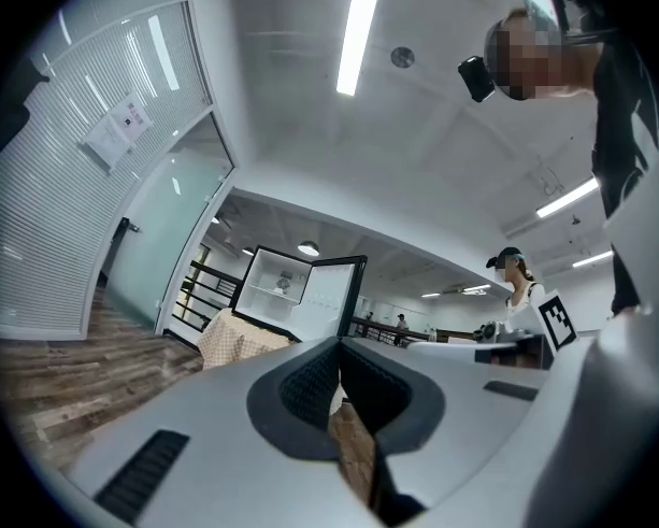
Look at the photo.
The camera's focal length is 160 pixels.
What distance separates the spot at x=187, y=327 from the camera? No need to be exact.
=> 1.76 m
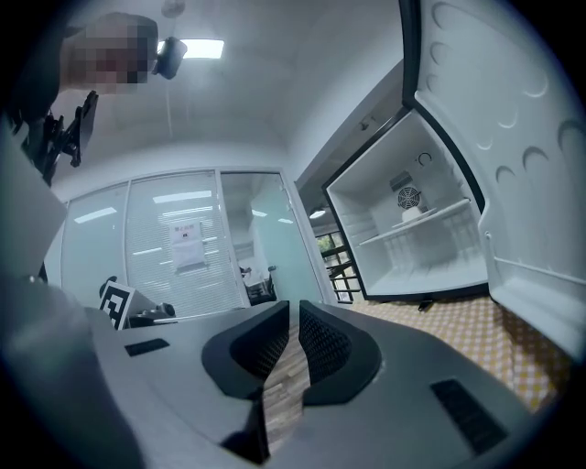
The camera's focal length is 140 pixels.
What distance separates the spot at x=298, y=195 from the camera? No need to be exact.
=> 2.02 m
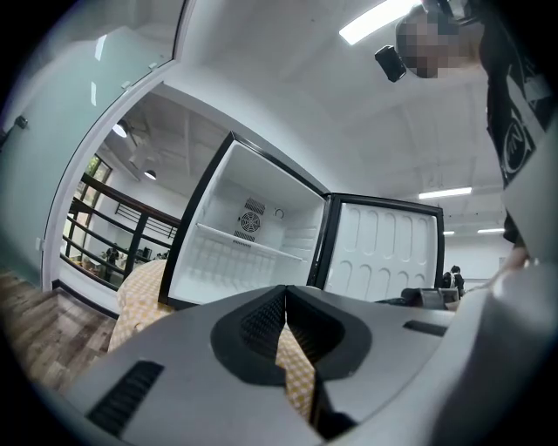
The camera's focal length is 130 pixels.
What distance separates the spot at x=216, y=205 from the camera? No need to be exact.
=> 0.47 m
